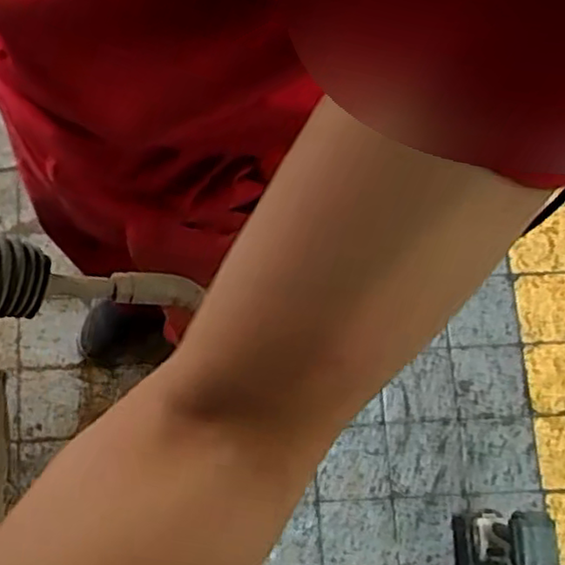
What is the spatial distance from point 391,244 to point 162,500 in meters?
0.129

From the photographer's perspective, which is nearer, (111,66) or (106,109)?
(111,66)

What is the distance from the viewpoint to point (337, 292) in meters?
0.209

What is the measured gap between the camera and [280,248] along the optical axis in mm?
223

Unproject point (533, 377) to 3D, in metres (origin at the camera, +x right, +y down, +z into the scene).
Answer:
(0.565, 0.228, 1.624)

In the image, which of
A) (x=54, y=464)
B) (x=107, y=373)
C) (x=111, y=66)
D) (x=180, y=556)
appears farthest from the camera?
(x=107, y=373)

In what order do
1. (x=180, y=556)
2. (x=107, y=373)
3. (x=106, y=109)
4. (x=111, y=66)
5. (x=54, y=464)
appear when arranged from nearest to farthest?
(x=180, y=556) < (x=54, y=464) < (x=111, y=66) < (x=106, y=109) < (x=107, y=373)

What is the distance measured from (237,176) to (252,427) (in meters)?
0.271

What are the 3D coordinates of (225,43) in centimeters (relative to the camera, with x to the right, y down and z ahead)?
(-2.5, -9.4, 27.6)

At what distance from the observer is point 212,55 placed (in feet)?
0.934

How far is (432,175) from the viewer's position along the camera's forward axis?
0.640 ft

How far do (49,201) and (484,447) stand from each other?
1.098 meters

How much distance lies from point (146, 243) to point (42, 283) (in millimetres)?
180

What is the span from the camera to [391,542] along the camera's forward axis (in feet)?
4.663

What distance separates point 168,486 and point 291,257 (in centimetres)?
10.1

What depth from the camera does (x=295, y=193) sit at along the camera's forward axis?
22.0 cm

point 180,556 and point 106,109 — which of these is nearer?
point 180,556

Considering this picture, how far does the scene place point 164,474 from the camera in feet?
0.812

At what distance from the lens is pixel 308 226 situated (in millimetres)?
216

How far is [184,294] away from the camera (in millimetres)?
532

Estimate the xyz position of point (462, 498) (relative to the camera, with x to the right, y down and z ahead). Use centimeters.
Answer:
(37.7, 46.9, 145.9)

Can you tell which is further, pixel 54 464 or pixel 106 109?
pixel 106 109

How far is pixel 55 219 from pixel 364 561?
0.972 meters
